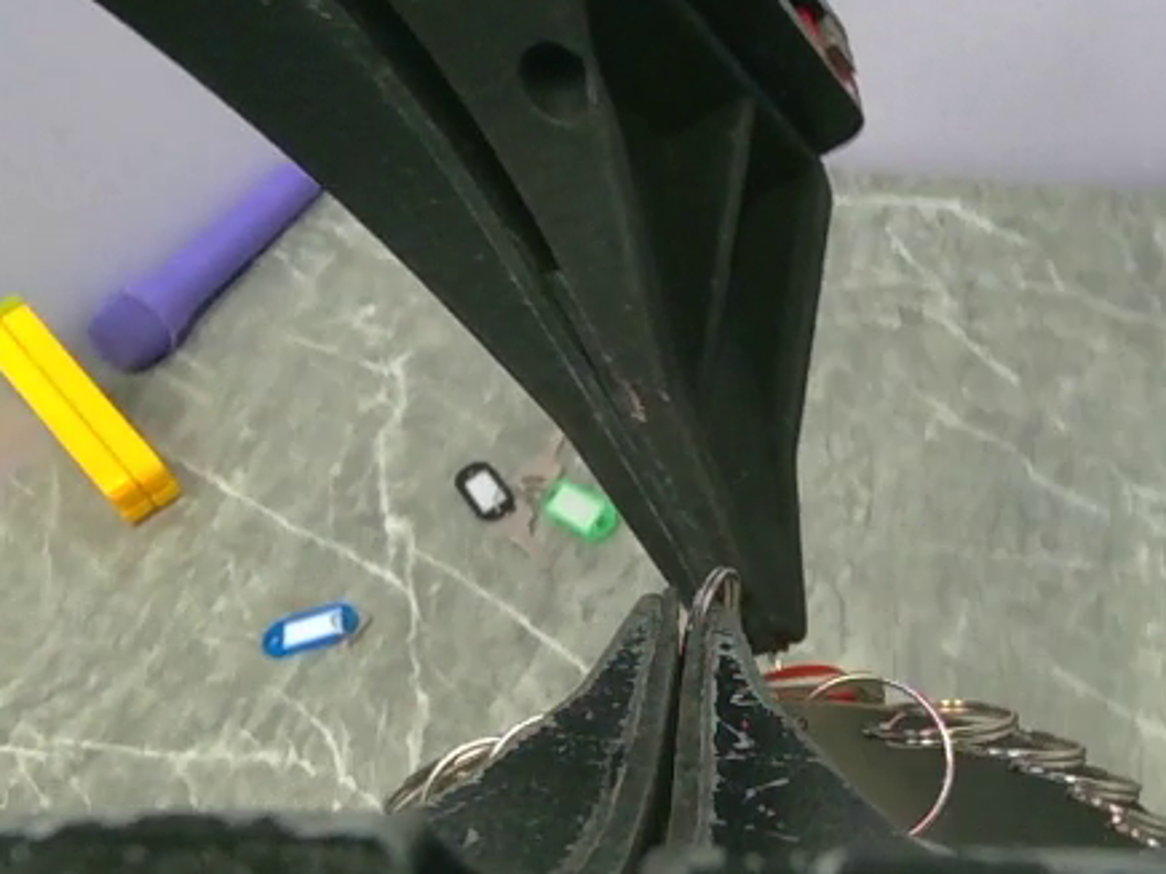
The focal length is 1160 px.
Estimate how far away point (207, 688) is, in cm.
56.0
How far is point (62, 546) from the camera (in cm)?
64.7
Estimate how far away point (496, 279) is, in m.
0.148
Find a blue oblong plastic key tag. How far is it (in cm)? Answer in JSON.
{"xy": [314, 629], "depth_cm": 57.0}
